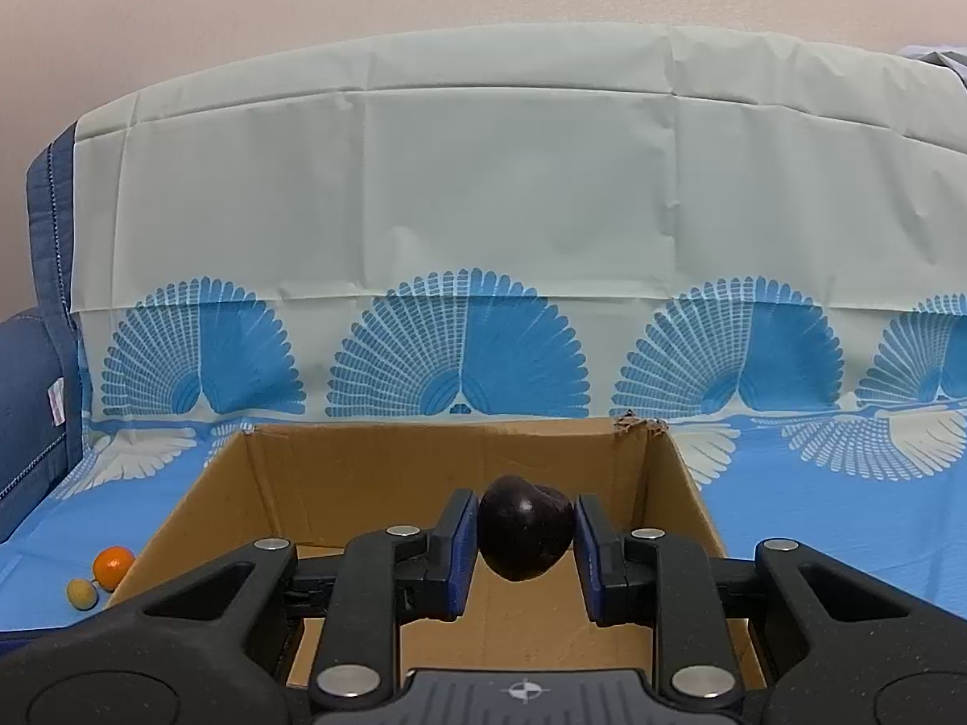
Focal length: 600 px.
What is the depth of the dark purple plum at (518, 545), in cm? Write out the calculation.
Actual span ≈ 2.2 cm
Endpoints: (507, 579), (538, 485)
Span in the image = √((538 − 507)² + (579 − 485)²) = 99 px
Distance = focal length × actual span / span in the image = 600 × 2.2 / 99 = 13.3 cm
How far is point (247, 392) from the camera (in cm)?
62.4
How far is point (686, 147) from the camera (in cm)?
59.9
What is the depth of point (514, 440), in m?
0.387
